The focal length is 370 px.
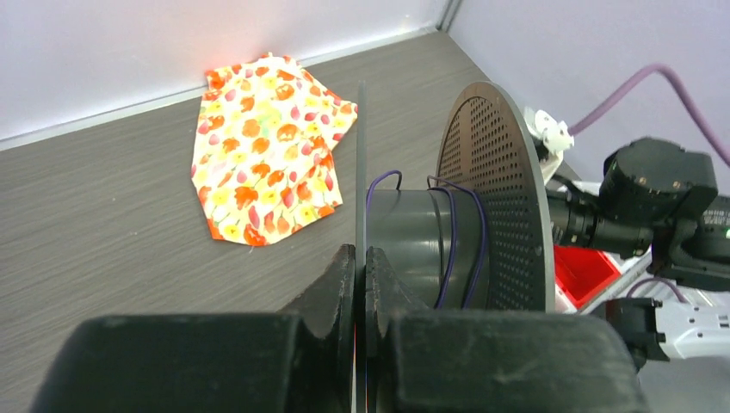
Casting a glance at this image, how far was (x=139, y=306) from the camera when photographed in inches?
20.38

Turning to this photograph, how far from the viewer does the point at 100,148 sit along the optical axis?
619 millimetres

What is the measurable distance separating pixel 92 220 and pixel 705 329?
0.84 metres

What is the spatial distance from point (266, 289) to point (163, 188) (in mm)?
243

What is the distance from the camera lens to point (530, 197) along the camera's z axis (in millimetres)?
135

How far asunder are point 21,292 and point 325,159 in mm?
475

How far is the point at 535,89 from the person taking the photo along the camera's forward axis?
85.2 centimetres

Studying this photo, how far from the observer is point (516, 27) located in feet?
2.73

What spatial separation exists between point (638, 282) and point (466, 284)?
2.139 ft

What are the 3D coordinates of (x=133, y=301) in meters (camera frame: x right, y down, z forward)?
(-0.326, 0.131, 0.519)

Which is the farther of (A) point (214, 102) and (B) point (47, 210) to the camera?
(A) point (214, 102)

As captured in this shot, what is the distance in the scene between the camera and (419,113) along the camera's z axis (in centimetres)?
80.4

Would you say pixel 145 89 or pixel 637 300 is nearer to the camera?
pixel 637 300

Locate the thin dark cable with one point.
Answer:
(453, 237)

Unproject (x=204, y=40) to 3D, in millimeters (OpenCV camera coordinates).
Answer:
(-287, -303, 662)

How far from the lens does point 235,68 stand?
0.74m

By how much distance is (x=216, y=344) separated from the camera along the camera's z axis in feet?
0.10
